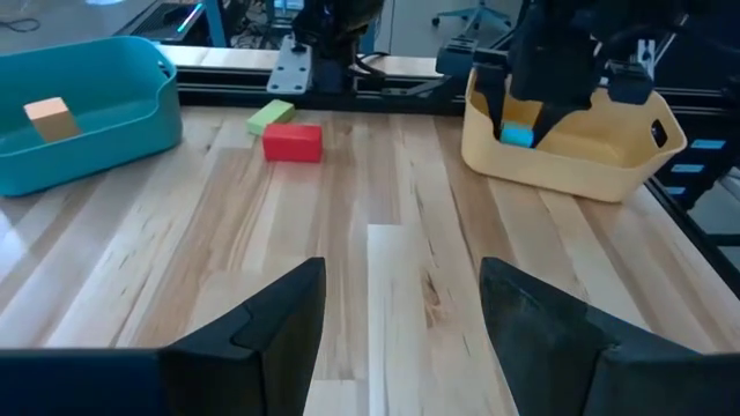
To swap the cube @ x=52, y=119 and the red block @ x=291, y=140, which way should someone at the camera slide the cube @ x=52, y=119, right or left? right
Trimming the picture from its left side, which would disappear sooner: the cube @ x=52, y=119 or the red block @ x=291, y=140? the cube
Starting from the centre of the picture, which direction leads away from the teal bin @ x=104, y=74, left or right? right
